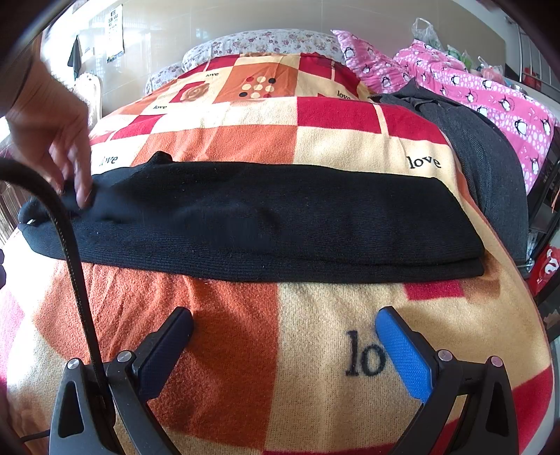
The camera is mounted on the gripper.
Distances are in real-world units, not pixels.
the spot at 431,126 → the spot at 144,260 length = 44.4 centimetres
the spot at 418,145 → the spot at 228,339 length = 33.8 centimetres
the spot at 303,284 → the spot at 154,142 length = 32.5 centimetres
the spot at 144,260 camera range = 13.0 centimetres
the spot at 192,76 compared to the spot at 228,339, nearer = the spot at 228,339
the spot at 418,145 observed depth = 24.5 centimetres
